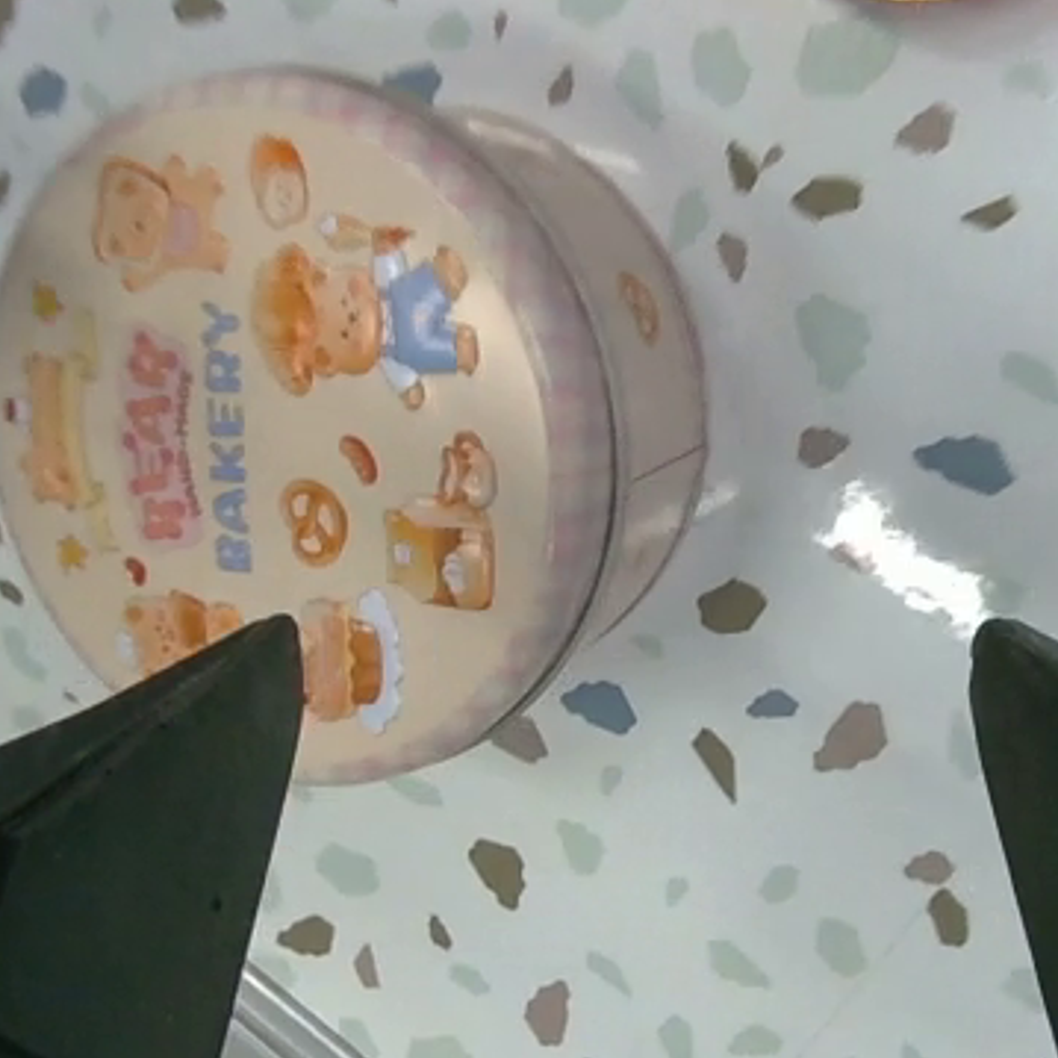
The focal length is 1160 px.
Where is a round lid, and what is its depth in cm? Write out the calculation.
Position in the image: (299, 381)
Edges: (140, 107), (460, 747)
Apparent span = sqrt((460 - 140)^2 + (747 - 107)^2) = 716 px
Real span: about 12.8 cm
Distance = focal length * real span / apparent span = 1160 * 12.8 / 716 = 20.7 cm
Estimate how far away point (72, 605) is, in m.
0.233
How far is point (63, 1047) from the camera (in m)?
0.089
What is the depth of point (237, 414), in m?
0.209
